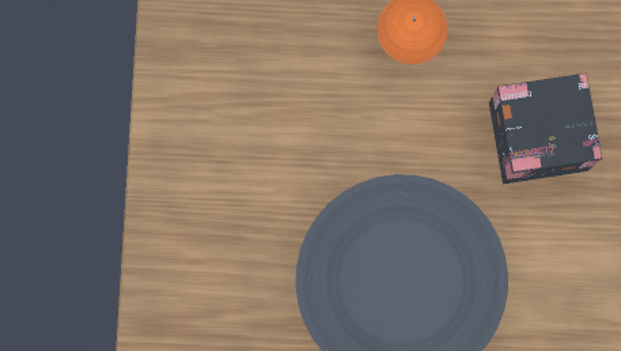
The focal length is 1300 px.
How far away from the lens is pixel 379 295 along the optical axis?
3.848ft

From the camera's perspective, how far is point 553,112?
44.22 inches

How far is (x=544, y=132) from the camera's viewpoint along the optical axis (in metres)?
1.121

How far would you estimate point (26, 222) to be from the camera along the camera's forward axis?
2.146m

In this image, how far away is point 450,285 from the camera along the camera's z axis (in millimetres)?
1173

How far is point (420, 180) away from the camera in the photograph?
1167mm

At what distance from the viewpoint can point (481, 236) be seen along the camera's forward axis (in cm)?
116.4

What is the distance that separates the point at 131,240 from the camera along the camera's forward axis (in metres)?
1.190

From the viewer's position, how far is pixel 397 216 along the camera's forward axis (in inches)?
46.50
